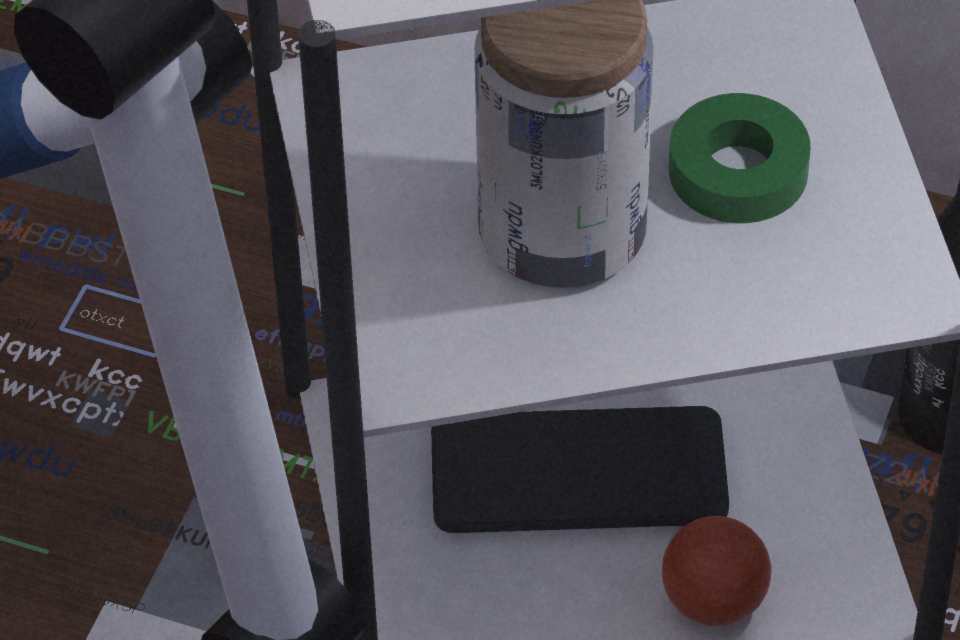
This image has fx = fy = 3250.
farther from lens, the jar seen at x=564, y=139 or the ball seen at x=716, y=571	ball
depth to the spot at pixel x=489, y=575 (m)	1.74
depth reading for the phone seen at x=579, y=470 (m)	1.77
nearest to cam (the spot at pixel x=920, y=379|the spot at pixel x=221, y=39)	spot at pixel x=221, y=39
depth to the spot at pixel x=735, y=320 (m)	1.52
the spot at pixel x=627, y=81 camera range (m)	1.44
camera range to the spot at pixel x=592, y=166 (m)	1.46
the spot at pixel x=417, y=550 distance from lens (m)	1.75
